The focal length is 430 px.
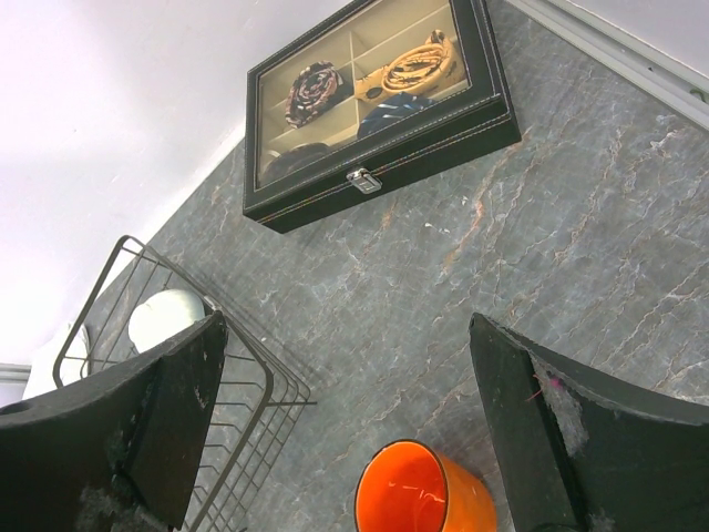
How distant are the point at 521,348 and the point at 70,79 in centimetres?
71.8

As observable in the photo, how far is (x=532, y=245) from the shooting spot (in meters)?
0.42

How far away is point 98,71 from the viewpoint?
1.995 ft

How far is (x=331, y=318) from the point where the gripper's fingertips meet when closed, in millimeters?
383

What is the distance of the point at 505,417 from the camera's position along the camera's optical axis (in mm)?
117

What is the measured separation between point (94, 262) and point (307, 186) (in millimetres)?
565

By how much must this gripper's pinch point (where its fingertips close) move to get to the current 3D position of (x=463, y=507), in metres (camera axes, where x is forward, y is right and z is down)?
(0.172, 0.085, 0.159)

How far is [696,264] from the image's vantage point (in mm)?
340

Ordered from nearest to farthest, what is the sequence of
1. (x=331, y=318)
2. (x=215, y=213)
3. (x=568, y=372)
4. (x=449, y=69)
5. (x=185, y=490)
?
(x=568, y=372) < (x=185, y=490) < (x=449, y=69) < (x=331, y=318) < (x=215, y=213)

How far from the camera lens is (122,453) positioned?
84 millimetres

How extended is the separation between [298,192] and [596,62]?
0.34 metres

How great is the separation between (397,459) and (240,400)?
28.3 cm

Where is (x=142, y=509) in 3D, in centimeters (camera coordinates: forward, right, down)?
(9.1, -4.5, 5.1)

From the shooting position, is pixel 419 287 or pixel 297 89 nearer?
pixel 419 287

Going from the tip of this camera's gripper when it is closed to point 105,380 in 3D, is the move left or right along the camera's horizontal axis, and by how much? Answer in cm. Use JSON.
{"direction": "left", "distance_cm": 5.0}

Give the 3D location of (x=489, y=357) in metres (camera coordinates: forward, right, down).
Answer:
(0.130, 0.041, 0.027)

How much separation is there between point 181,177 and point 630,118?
0.69 metres

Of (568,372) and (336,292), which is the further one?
(336,292)

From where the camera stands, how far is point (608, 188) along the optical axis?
392 mm

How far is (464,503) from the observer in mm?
323

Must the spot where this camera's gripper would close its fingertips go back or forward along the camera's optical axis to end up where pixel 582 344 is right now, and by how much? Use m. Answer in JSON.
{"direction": "forward", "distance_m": 0.221}

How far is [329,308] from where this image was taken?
534 mm

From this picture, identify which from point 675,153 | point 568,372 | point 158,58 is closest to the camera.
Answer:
point 568,372

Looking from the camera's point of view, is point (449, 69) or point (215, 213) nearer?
point (449, 69)

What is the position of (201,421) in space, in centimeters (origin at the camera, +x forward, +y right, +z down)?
(12.6, -4.4, 4.5)

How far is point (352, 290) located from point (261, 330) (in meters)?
0.15

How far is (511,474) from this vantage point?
11.3 centimetres
